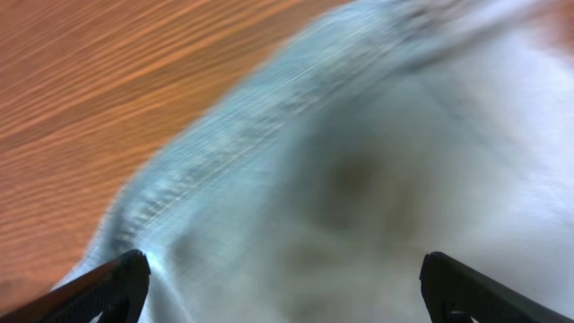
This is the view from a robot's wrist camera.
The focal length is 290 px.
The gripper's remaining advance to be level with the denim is 4.1cm.
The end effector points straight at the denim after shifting 4.0cm right and 2.2cm up.
